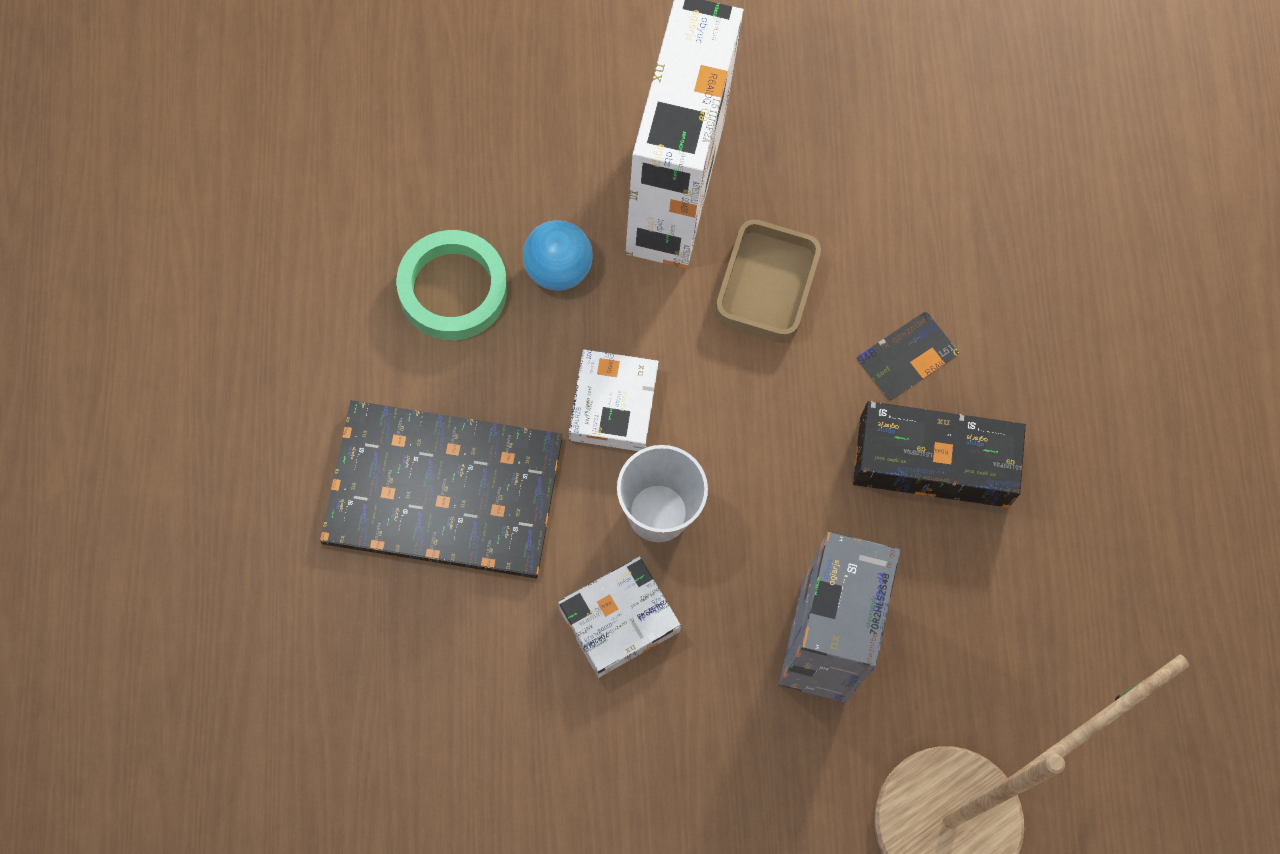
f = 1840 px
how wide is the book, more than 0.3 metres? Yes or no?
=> No.
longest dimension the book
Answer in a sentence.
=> The physical length of the book comes to roughly 0.20 metres.
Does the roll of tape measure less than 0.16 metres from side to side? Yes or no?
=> Yes.
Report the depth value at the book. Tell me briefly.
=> The depth of the book is 1.70 metres.
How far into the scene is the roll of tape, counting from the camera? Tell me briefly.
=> The depth of the roll of tape is 1.77 metres.
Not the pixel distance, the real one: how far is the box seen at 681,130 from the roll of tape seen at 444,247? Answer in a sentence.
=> The estimated distance from the roll of tape seen at 444,247 to the box seen at 681,130 is 0.30 metres.
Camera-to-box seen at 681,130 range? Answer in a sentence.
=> The scene depth at the box seen at 681,130 is 1.60 metres.
